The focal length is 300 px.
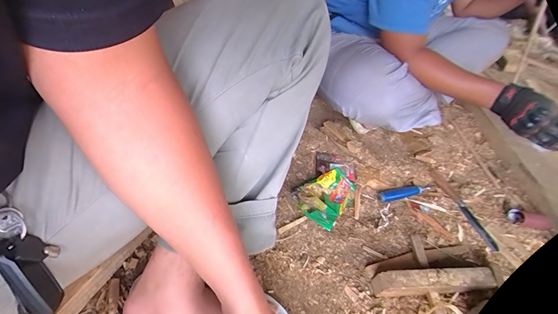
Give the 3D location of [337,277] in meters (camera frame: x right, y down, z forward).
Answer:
(0.102, 0.212, 0.528)

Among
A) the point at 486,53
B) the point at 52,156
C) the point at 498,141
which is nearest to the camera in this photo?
the point at 52,156

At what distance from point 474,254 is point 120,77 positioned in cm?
63.9

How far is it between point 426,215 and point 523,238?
0.597 ft

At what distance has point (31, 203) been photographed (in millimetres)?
262

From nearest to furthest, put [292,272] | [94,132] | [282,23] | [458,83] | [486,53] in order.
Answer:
1. [94,132]
2. [282,23]
3. [292,272]
4. [458,83]
5. [486,53]

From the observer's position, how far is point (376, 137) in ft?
2.83

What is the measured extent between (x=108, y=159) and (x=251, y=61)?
0.16m

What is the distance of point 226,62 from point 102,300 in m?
0.41

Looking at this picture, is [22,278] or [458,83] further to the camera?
[458,83]

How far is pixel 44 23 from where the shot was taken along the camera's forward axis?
164 millimetres

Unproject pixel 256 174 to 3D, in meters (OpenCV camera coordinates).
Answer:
(-0.028, 0.022, 0.367)

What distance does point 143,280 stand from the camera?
1.322 ft

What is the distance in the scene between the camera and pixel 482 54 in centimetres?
90.6

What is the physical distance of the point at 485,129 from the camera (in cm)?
86.2

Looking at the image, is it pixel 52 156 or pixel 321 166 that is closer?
pixel 52 156

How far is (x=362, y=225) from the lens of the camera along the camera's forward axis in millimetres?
606

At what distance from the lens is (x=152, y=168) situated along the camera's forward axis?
23.7 centimetres

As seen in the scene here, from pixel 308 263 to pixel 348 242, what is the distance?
91mm

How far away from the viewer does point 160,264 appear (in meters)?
0.39

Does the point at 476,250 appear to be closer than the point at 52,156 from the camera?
No

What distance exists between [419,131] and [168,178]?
0.79 metres

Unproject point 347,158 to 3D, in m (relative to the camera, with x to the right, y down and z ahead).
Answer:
(0.166, 0.004, 0.731)
